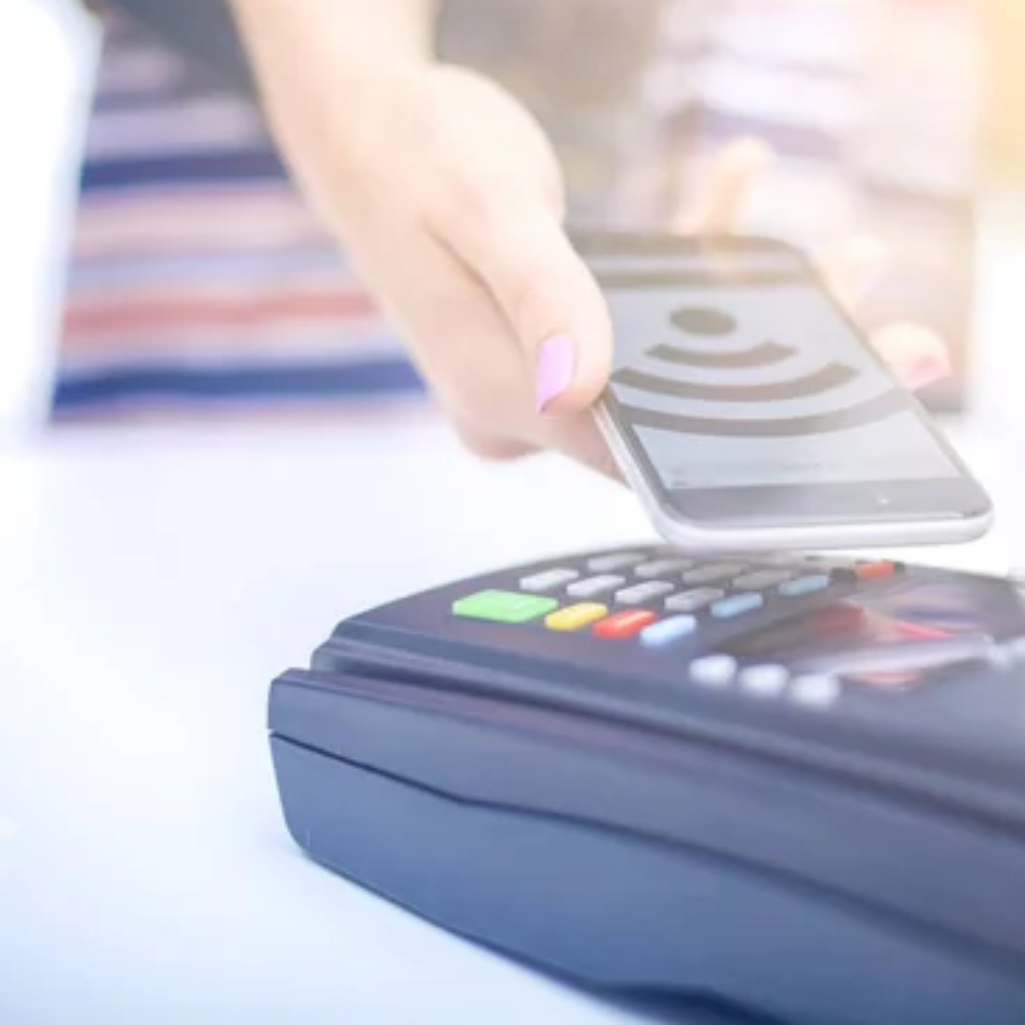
### I wonder if the green button at column 504, row 607 is further away from the camera than pixel column 797, row 43.
a) Yes b) No
b

### Does the smartphone at column 763, row 406 fall at a range of less than 100cm from the camera?
a) No b) Yes
b

### How far does pixel column 87, row 230 lie from the point of view of this shot?
a) 55.3cm b) 28.6cm
a

